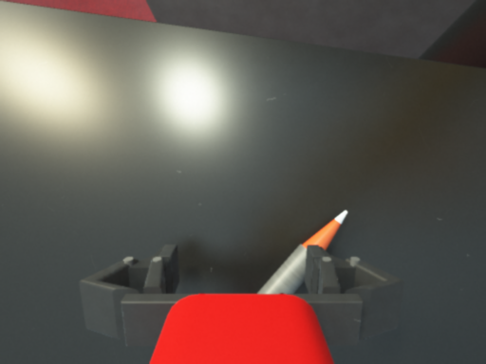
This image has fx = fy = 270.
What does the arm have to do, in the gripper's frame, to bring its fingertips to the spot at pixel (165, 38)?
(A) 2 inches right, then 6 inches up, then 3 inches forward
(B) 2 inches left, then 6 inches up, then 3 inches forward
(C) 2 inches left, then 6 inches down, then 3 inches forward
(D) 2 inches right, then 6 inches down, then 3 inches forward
B
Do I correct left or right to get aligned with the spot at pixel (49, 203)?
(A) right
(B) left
B
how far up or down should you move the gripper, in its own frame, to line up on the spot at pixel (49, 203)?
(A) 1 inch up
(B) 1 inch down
A
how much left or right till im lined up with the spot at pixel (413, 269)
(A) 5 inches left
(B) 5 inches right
B
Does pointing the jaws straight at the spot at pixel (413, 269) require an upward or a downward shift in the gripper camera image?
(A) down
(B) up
A
